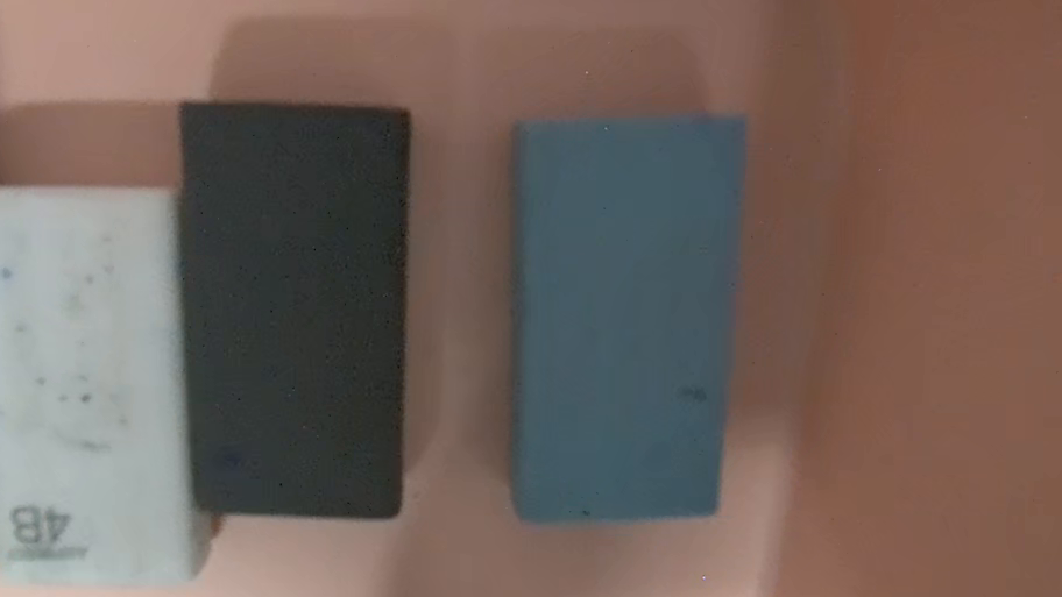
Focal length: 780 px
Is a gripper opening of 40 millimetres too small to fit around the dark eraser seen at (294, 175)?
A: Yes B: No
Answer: B
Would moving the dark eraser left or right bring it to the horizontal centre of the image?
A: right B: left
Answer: A
